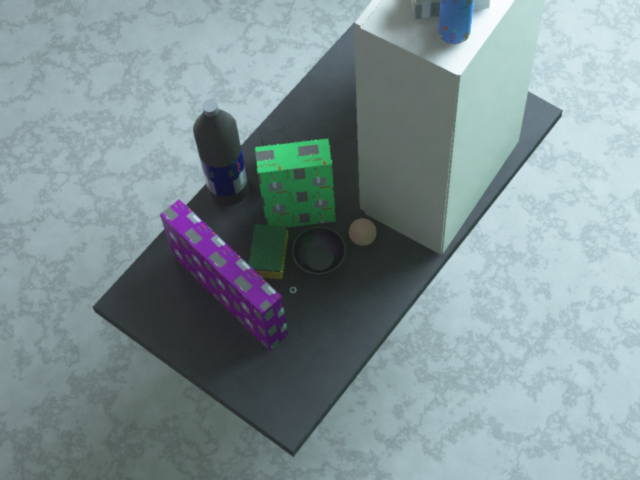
> i need the depth for the bottle at (220, 155)
Measure in meters. Answer in JSON.
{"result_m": 2.34}
> The sponge at (268, 250) and the surface at (467, 242): how much farther off is the second one, in meters? Answer in JSON.
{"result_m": 0.79}
> From this vantage point, how far off is the box at (296, 183), in meters? Answer in JSON.
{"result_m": 2.33}
> Pick the farther one: the surface at (194, 177) or the surface at (276, 275). Answer in JSON.
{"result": "surface at (194, 177)"}
> nearer the camera? the surface at (361, 138) or the surface at (551, 408)
Answer in JSON.
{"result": "surface at (361, 138)"}
> Estimate the distance from the camera to the surface at (222, 297). Measure in meters. Answer in JSON.
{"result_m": 2.36}
> What distance separates the surface at (167, 229) from the camera, in meters? Answer in JSON.
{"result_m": 2.34}
> Taking depth into account, what's the distance between the box at (296, 183) and the bottle at (220, 155), in meters? Answer in JSON.
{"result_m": 0.16}
